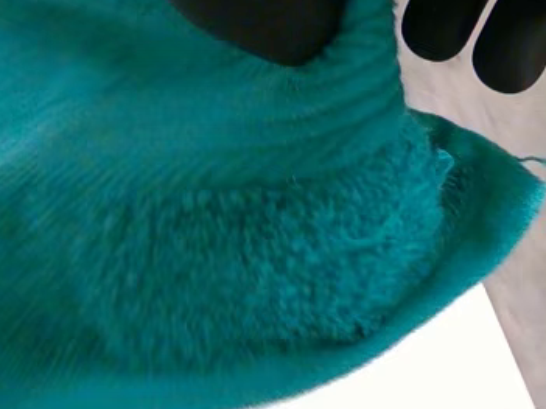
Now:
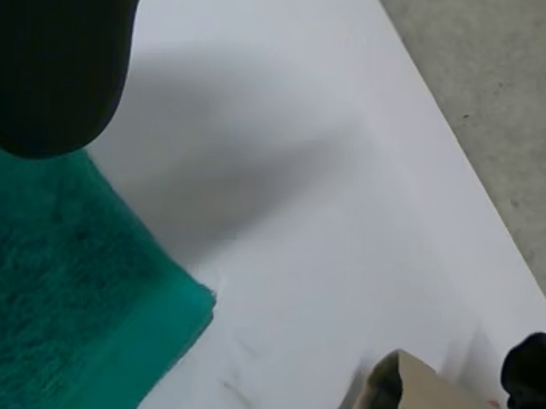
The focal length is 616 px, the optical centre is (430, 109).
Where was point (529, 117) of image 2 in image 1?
[531, 240]
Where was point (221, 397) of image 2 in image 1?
out of view
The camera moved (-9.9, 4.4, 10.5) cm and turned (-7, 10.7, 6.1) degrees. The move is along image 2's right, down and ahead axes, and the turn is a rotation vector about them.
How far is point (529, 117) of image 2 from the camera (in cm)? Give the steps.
Same point in image 1: (531, 240)
Lens distortion: small
With the camera's turn undone = (531, 240) rotated by (7, -10.7, -6.1) degrees = (423, 157)
Parallax in x = 423 - 529 = -106 px
Pixels from centre = 423 - 430 = -7 px
Depth = (focal length * move right - pixels from centre * move ahead) / parallax = (616 * (-9.9) - (-7) * 10.5) / (-106) = (-6098.4 - (-73.5)) / (-106) = -6024.9 / (-106) = 56.8 cm
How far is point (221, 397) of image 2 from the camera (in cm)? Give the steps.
Same point in image 1: out of view, so can't triangulate
Depth by eye ~ 20.7 cm
